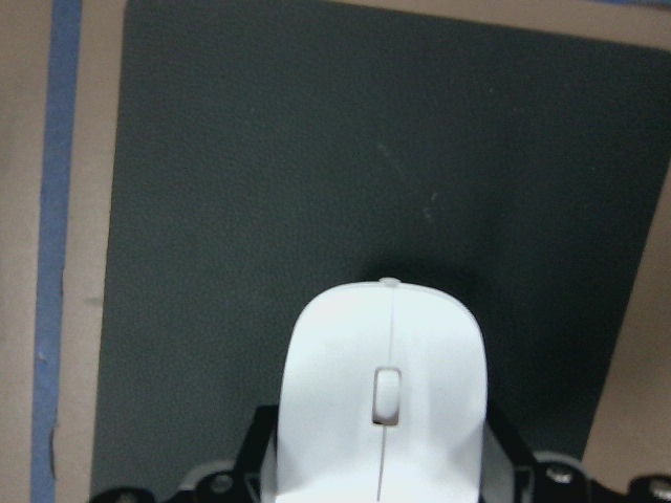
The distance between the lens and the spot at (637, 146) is 14 centimetres.
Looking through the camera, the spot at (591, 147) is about 14 centimetres away.
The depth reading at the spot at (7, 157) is 16 centimetres.
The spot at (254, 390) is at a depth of 17 centimetres.
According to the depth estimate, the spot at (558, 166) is 14 centimetres from the camera.
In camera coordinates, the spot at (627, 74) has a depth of 14 centimetres.
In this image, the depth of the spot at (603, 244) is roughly 15 centimetres.
